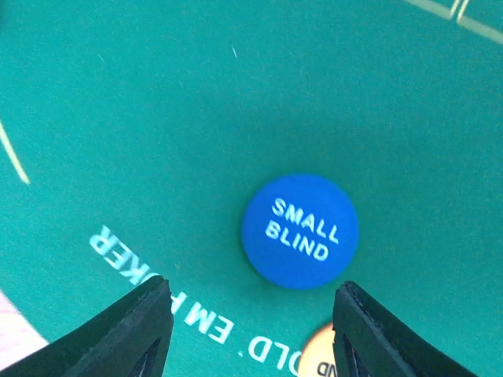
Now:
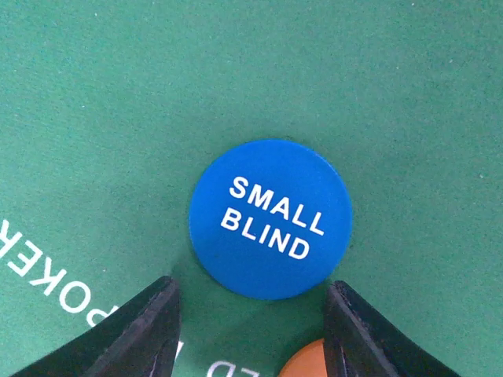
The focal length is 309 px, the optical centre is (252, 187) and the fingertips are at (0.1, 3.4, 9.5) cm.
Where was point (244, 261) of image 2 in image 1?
[281, 261]
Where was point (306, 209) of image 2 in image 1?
[326, 223]
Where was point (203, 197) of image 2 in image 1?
[252, 212]
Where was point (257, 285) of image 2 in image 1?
[291, 278]
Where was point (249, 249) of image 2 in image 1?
[285, 252]
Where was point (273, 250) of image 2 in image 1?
[302, 253]
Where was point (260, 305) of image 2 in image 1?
[291, 294]
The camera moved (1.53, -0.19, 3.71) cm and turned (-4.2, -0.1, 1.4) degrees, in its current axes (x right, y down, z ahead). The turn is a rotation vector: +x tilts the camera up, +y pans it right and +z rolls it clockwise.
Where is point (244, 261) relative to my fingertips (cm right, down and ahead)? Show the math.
In image 1: (281, 261)
Lens distortion: small
Corrected for the turn = (281, 261) rotated by (4.2, 0.1, -1.4) degrees = (283, 237)
Parallax in x = 283 - 244 = 39 px
Pixels from centre = 283 - 252 = 31 px
Depth = (focal length * move right - pixels from centre * move ahead) / parallax = (309 * 1.53 - 31 * 3.71) / 39 = (472.77 - 115.01) / 39 = 357.76 / 39 = 9.2 cm
Right of the camera = (x - centre x) * depth / focal length = (244 - 252) * 9.2 / 309 = -0.2 cm
Down from the camera = (y - centre y) * depth / focal length = (261 - 187) * 9.2 / 309 = 2.2 cm
From the fingertips = (right, down, depth) - fingertips = (-0.2, 2.2, 9.2) - (0.1, 3.4, 9.5) = (-0.3, -1.2, -0.3) cm
Between the fingers? maybe
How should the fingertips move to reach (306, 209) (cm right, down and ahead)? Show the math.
In image 1: (326, 223)
Lens distortion: small
Corrected for the turn = (326, 223) rotated by (4.2, 0.1, -1.4) degrees = (327, 198)
Parallax in x = 327 - 306 = 21 px
Pixels from centre = 327 - 252 = 75 px
Depth = (focal length * move right - pixels from centre * move ahead) / parallax = (309 * 1.53 - 75 * 3.71) / 21 = (472.77 - 278.25) / 21 = 194.52 / 21 = 9.3 cm
Right of the camera = (x - centre x) * depth / focal length = (306 - 252) * 9.3 / 309 = 1.6 cm
Down from the camera = (y - centre y) * depth / focal length = (209 - 187) * 9.3 / 309 = 0.7 cm
From the fingertips = (right, down, depth) - fingertips = (1.6, 0.7, 9.3) - (0.1, 3.4, 9.5) = (1.5, -2.7, -0.2) cm
Between the fingers? no
